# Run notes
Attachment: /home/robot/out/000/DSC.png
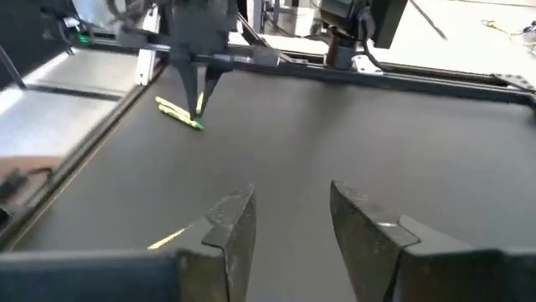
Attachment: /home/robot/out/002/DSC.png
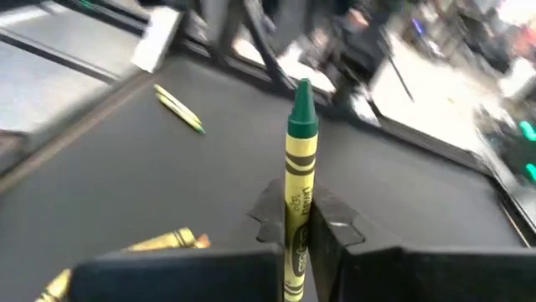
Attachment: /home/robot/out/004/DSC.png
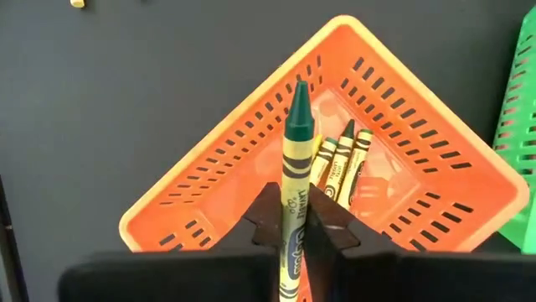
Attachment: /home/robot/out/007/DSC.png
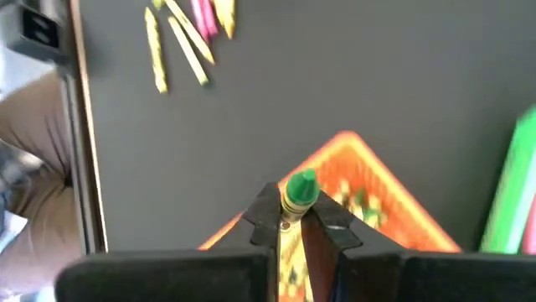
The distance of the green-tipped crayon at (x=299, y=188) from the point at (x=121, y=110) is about 28 cm.
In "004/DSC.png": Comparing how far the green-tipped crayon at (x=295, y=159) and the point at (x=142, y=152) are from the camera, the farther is the point at (x=142, y=152).
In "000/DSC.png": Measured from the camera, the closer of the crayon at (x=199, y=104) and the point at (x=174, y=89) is the crayon at (x=199, y=104).
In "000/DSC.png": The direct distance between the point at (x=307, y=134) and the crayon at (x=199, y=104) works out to 17 cm.
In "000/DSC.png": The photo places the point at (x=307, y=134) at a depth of 43 cm.
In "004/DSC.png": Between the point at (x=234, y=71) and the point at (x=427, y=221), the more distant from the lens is the point at (x=234, y=71).
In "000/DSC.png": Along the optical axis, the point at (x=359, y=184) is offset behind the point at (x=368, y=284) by 28 cm.
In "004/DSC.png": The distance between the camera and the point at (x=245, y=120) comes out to 14 cm.
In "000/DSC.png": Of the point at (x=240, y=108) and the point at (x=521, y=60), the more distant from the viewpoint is the point at (x=521, y=60).
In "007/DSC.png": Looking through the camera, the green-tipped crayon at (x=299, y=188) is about 9 cm away.
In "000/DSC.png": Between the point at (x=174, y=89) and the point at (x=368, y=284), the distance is 49 cm.
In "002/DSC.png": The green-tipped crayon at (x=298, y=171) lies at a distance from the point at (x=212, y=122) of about 36 cm.
